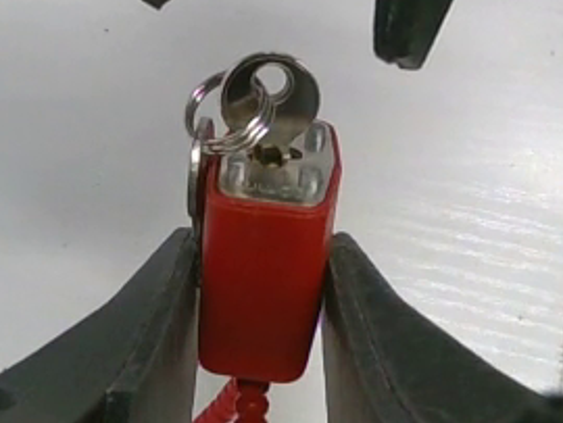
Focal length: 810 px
Measured across, the small red lock comes to two centimetres.
The physical length of the small red lock comes to roughly three centimetres.
Relative to the camera, the small red lock sits at a depth of eleven centimetres.
